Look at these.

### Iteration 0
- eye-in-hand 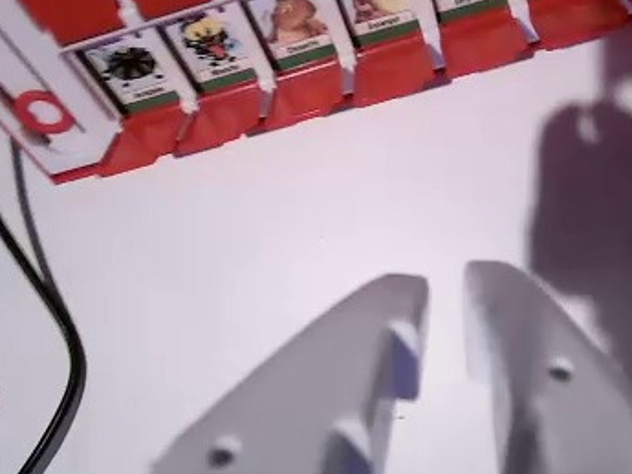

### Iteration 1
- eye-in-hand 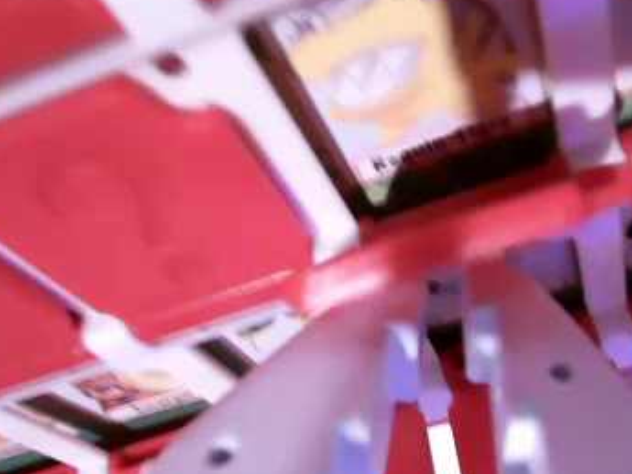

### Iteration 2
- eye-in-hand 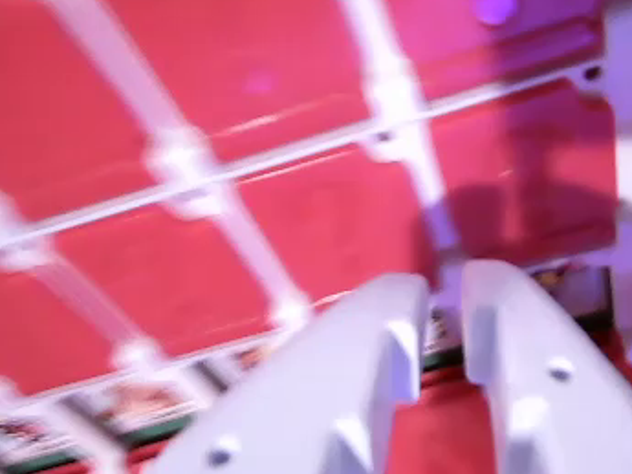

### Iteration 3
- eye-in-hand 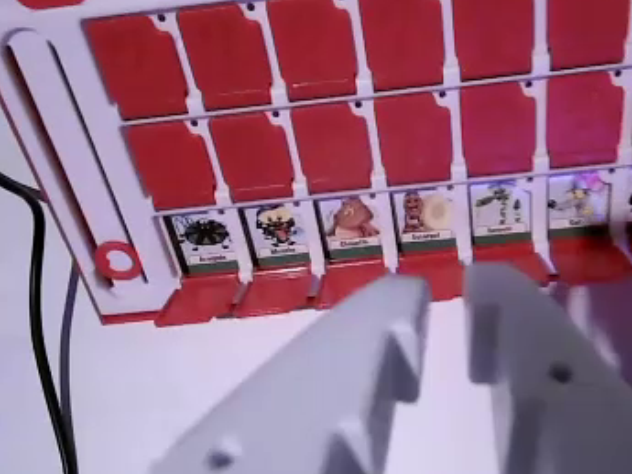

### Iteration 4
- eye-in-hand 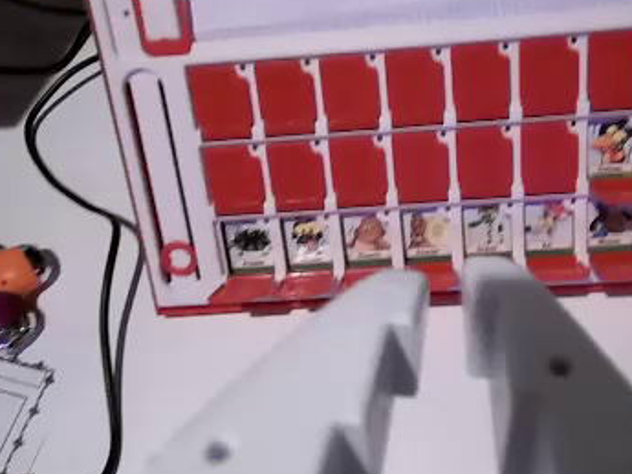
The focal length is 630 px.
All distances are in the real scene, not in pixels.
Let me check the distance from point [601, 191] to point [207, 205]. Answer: The distance is about 19.6 cm.
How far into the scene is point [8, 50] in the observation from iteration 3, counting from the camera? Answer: Approximately 23.6 cm.
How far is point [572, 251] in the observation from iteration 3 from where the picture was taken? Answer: Estimated at 24.7 cm.
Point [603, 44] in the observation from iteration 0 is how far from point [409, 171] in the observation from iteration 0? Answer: roughly 8.6 cm
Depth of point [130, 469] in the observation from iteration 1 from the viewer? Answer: 11.9 cm, roughly.
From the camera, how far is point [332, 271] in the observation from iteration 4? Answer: 33.5 cm or so.
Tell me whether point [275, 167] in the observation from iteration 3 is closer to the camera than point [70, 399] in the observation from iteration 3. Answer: Yes
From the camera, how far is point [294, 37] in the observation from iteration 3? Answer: Approximately 21.9 cm.
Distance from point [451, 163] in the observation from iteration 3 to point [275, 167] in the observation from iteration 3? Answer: I'd say 6.8 cm.
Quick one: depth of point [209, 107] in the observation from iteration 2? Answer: Somewhere near 8.7 cm.
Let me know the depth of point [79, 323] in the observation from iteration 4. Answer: 37.1 cm from the camera.
